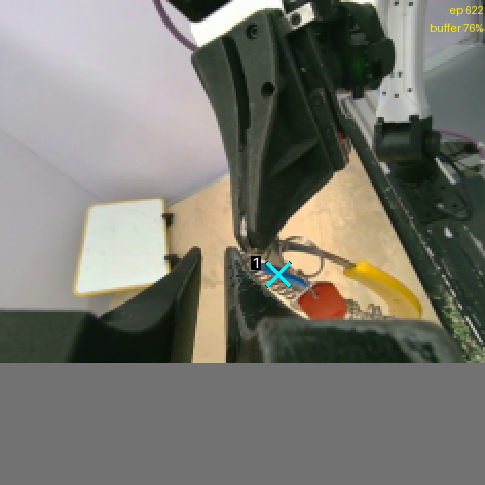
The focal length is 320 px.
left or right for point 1 Right
